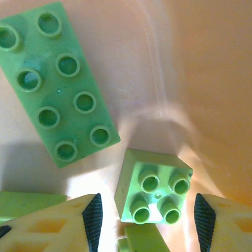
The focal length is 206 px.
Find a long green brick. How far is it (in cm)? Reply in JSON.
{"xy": [50, 84], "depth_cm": 8.1}
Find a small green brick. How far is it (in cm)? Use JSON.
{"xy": [153, 191], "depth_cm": 9.6}
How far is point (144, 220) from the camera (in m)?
0.099
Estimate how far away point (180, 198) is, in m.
0.107
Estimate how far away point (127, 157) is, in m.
0.106
